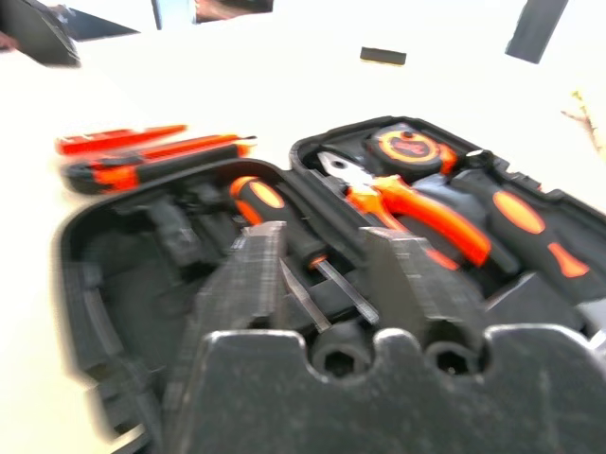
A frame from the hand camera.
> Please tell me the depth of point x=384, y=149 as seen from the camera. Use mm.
~282 mm
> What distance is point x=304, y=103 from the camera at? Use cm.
~35.3 cm
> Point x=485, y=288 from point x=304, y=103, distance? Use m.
~0.235 m
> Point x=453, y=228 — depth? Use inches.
~8.7 in
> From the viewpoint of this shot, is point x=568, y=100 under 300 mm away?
no
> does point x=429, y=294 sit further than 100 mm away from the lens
no
